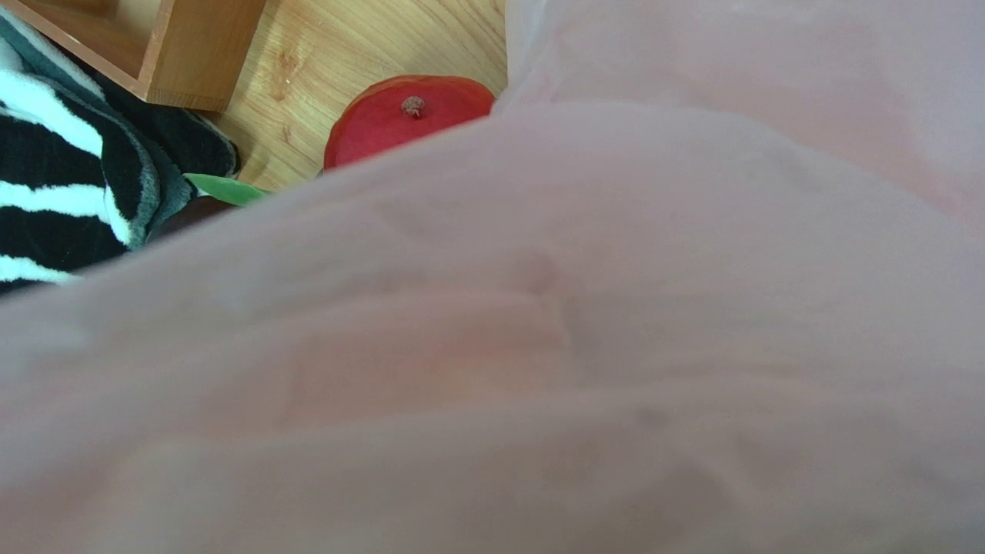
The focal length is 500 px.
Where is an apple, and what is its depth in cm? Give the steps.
Pixel: (399, 114)
Edges: (329, 137), (477, 82)
Span in pixels = √((477 - 329)² + (137 - 82)²) = 158 px
Real span ≈ 5.2 cm
Distance from the camera = focal length · real span / span in pixels = 500 · 5.2 / 158 = 16.5 cm
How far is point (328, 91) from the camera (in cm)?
24.7
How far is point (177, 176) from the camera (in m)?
0.248
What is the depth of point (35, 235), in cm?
28.7
